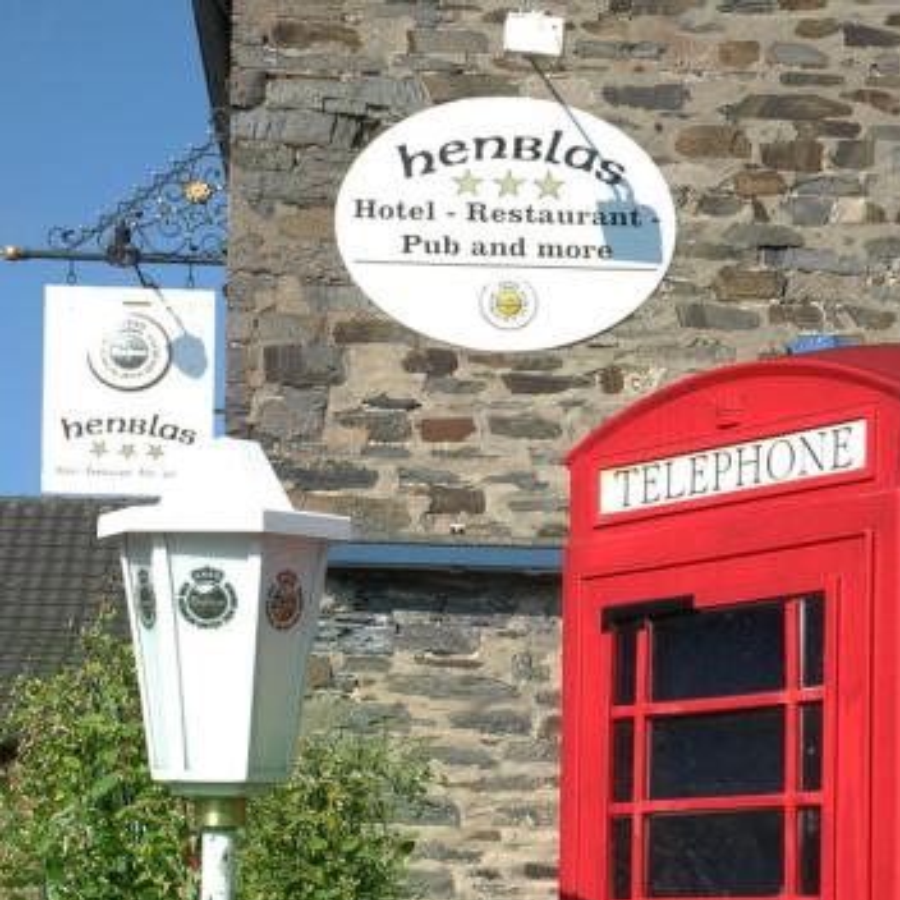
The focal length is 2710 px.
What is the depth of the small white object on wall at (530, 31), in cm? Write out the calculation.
Endpoints: (502, 34), (564, 34)
Actual size ≈ 24.8 cm
Size in the image = 564 − 502 = 62 px
Distance = focal length × actual size ÷ size in the image = 2710 × 24.8 ÷ 62 = 1084.0 cm
